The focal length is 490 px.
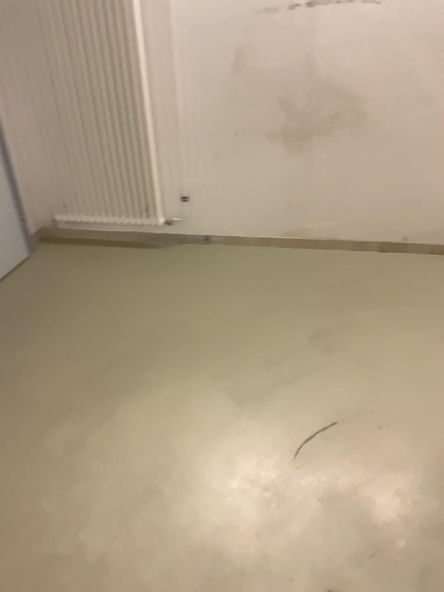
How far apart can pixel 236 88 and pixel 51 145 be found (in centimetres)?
116

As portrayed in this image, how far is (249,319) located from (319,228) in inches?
34.7

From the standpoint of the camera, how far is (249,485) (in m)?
1.69

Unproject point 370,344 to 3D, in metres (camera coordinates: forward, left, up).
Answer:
(2.30, -0.70, -0.26)

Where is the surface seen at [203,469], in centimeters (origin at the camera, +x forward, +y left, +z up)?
(175, 6, -64)

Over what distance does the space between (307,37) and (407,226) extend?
48.1 inches

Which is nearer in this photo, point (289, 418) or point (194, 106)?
point (289, 418)

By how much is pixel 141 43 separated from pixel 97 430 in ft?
6.55

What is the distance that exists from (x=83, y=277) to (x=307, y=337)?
4.56 feet

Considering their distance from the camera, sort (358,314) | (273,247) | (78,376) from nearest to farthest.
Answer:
(78,376)
(358,314)
(273,247)

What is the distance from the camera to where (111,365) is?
2.24 metres

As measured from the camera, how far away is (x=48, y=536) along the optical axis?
155 cm

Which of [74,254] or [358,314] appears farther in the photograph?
[74,254]

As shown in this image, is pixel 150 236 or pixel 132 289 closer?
pixel 132 289

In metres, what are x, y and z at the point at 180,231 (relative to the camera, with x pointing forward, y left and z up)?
(3.19, 0.26, 0.38)

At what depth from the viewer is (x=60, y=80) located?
2.72 meters

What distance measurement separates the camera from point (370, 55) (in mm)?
2496

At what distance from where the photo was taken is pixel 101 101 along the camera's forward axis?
9.04 ft

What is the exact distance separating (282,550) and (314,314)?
4.15 feet

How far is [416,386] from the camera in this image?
2049 millimetres

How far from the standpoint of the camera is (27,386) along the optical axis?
2141 mm

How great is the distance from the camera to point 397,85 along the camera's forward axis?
2.55m

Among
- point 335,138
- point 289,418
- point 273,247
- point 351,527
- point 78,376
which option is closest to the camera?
point 351,527
